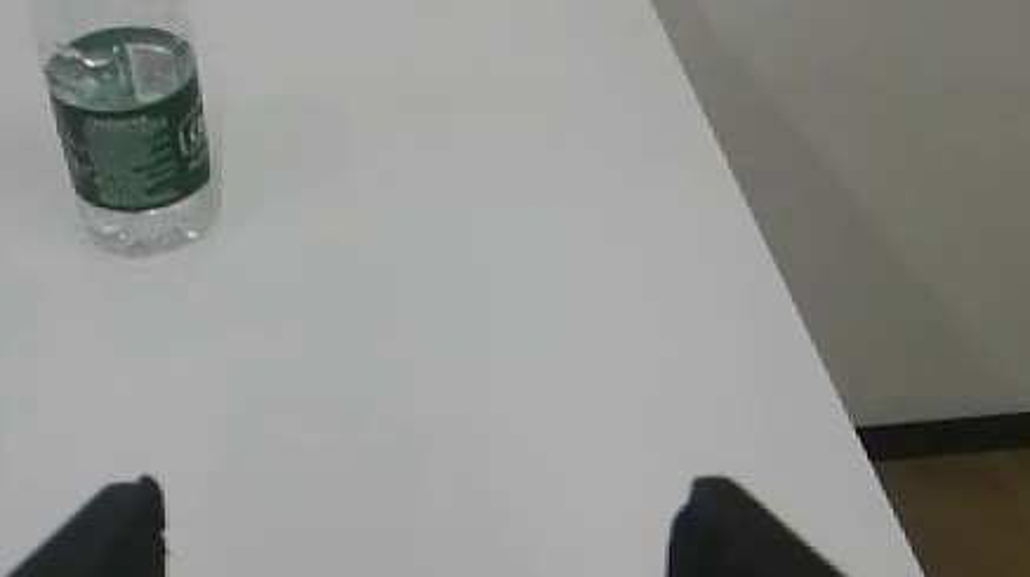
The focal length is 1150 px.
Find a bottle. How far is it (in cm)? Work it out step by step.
Location: (109, 15)
Edge pixels: (40, 57), (184, 23)
Size in pixels = √((184 - 40)² + (57 - 23)²) = 148 px
Real size ≈ 5.6 cm
Depth = focal length × real size / size in pixels = 1150 × 5.6 / 148 = 43.5 cm
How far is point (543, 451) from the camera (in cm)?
43.7
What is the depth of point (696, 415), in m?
0.451
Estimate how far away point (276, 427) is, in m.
0.441
